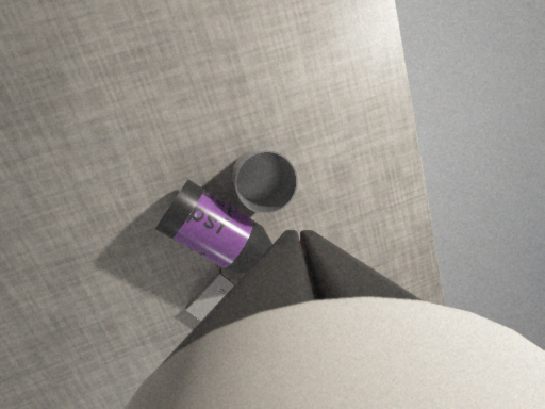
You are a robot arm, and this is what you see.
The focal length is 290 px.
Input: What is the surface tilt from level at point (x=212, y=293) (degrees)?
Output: 1
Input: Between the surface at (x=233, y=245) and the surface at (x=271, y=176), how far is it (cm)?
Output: 7
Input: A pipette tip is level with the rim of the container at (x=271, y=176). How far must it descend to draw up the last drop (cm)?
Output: 4
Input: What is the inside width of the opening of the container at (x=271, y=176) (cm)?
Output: 5
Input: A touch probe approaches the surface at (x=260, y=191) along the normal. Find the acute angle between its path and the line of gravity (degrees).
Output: 0
